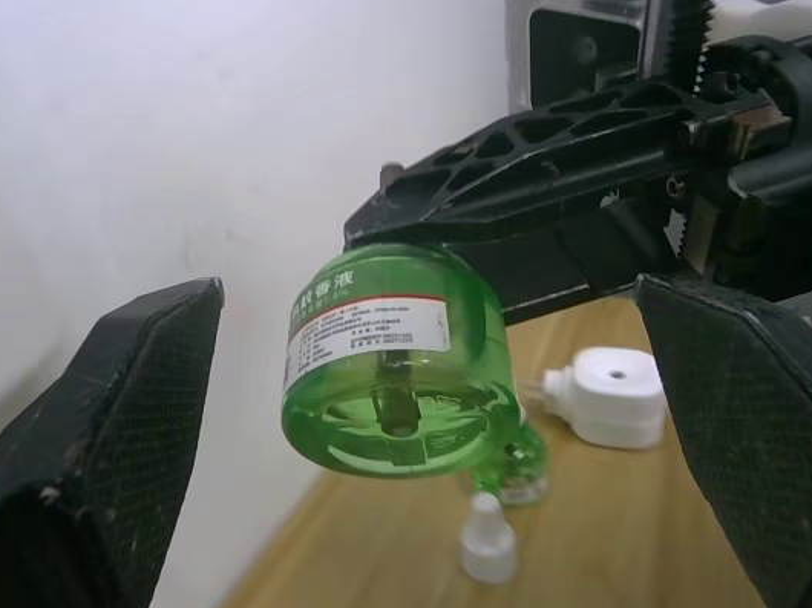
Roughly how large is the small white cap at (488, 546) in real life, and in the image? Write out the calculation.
Physical span ~ 4.7 cm
Edges: (488, 493), (488, 582)
Span in pixels = 582 - 493 = 89 px
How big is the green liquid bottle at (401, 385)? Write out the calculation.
Physical span ~ 4.4 cm
Edges: (394, 476), (413, 247)
Span in pixels = sqrt((413 - 394)**2 + (476 - 247)**2) = 230 px
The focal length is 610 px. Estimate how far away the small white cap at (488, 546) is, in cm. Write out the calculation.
Depth = focal length * physical span / span in pixels = 610 * 4.7 / 89 = 32.2 cm
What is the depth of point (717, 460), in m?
0.079
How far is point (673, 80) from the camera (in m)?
0.125
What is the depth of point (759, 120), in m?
0.109
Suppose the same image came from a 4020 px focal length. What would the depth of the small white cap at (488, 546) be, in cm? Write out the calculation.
Depth = focal length * physical span / span in pixels = 4020 * 4.7 / 89 = 212.3 cm
